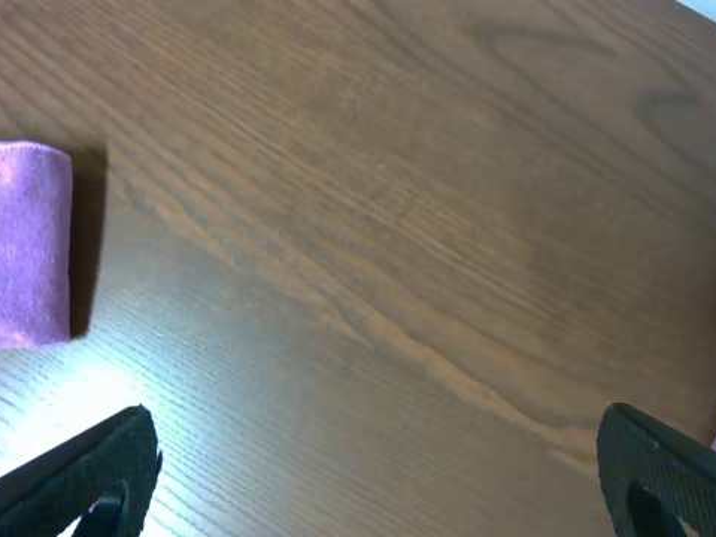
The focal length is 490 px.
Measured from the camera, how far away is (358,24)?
361mm

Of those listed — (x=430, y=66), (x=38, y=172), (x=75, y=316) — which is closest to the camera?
(x=38, y=172)

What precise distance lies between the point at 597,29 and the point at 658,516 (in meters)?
0.387

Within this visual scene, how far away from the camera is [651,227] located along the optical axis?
1.131 ft

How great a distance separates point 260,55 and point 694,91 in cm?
32.8

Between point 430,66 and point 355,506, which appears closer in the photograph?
point 355,506

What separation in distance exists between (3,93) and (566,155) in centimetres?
41.1

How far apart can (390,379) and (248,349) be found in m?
0.099

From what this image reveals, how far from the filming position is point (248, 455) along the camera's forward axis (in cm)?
32.4

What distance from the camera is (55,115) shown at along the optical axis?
35.1cm

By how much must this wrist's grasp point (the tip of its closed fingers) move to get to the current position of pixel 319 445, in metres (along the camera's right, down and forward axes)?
(-0.027, 0.084, 0.230)

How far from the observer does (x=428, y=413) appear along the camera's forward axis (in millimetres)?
328

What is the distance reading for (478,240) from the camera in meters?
0.343

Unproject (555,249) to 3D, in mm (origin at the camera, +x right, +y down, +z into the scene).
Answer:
(142, -13, 342)

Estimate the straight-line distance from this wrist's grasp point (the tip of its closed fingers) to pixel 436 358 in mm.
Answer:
245

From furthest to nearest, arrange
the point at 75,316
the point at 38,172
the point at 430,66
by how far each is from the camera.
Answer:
the point at 430,66, the point at 75,316, the point at 38,172

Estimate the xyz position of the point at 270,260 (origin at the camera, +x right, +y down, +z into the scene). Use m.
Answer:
(-0.061, -0.006, 0.340)

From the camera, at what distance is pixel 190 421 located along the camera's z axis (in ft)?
1.072

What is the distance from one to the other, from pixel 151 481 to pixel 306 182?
0.890 feet

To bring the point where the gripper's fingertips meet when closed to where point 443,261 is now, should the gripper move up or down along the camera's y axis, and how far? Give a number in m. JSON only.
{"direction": "up", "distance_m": 0.039}

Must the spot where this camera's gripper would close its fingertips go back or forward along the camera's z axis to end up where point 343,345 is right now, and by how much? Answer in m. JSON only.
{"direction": "forward", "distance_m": 0.238}

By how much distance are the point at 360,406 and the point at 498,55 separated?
276mm

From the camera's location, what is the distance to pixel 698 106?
1.167 ft

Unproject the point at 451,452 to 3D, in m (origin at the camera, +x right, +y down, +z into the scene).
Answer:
(0.063, 0.124, 0.325)

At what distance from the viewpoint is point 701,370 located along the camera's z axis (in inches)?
13.09

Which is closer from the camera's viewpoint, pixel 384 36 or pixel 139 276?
pixel 139 276

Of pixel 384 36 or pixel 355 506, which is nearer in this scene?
pixel 355 506
